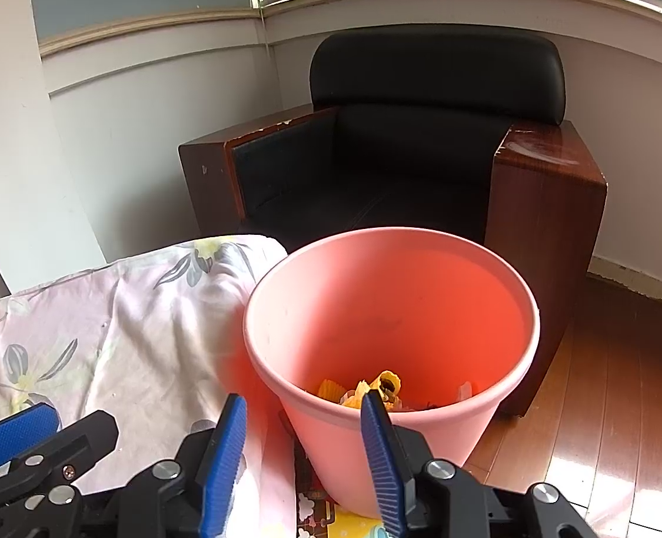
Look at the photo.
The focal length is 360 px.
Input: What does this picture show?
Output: A gripper is in front of a pink bin with some crumpled yellow scraps in it, beside a surface covered with floral cloth and with a black armchair behind.
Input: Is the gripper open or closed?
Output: It is open.
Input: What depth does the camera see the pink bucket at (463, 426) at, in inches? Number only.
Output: 7.5
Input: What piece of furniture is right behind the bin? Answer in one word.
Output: Armchair
